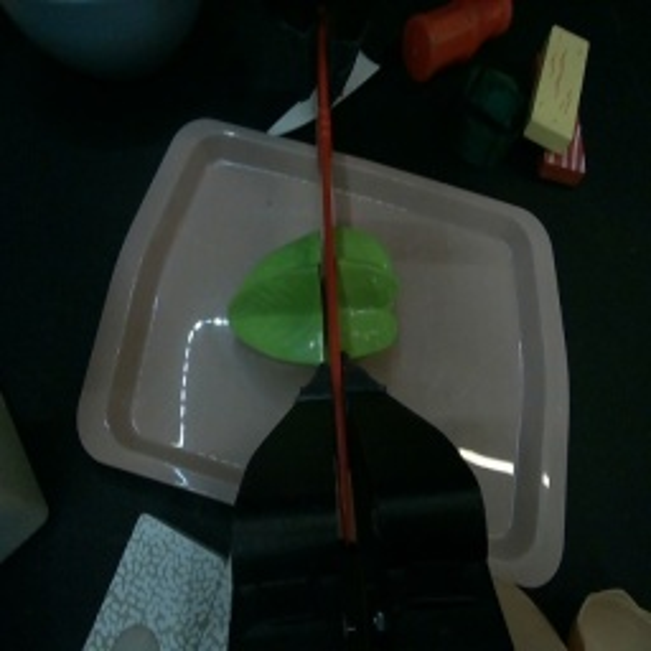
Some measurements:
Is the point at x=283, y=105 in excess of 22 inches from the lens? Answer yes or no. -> No.
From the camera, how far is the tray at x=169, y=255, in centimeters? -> The tray at x=169, y=255 lies at roughly 19.5 centimeters from the camera.
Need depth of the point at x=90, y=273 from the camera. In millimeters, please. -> The range from the camera to the point at x=90, y=273 is 191 millimeters.
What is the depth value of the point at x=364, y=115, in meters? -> Relative to the camera, the point at x=364, y=115 sits at a depth of 0.239 meters.
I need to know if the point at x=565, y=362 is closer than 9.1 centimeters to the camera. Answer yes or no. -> No.
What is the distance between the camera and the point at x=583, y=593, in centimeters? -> Measured from the camera, the point at x=583, y=593 is 17.0 centimeters away.
